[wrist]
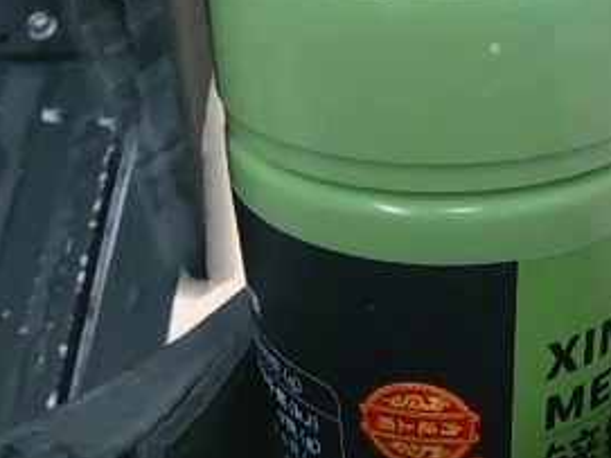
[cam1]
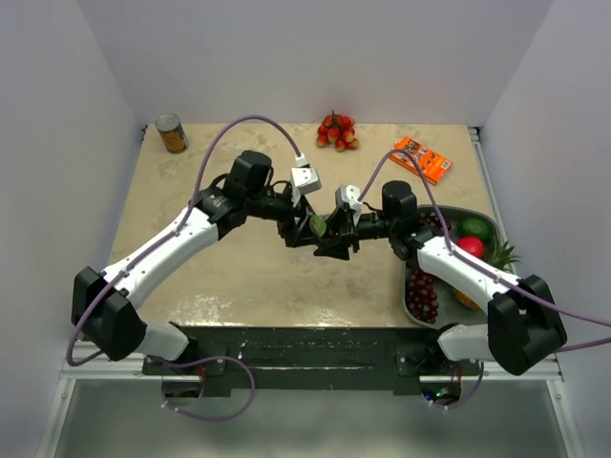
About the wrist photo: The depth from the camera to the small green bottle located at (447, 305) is 83 mm.
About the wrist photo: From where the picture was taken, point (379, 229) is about 80 mm away.
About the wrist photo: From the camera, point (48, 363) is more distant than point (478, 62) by 314 mm.
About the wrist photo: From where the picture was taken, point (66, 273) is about 402 mm away.
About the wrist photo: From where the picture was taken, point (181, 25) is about 87 mm away.
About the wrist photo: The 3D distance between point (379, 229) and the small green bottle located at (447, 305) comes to 10 mm.
